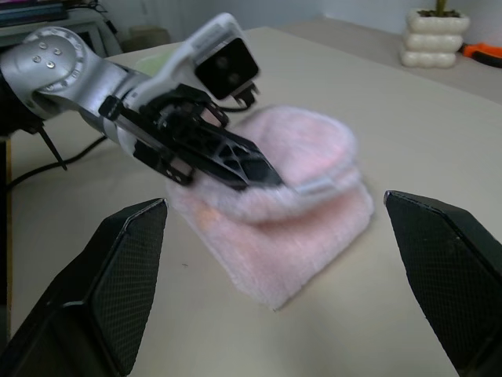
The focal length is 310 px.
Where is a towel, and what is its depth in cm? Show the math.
Position in the image: (272, 237)
Edge pixels: (213, 254), (353, 136)
Span in pixels = sqrt((353 - 213)^2 + (254 - 136)^2) = 183 px
True span ≈ 13.7 cm
Depth = focal length * true span / span in pixels = 310 * 13.7 / 183 = 23.2 cm
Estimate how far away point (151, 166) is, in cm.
20.0
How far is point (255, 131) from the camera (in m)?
0.258
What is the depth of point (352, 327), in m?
0.188
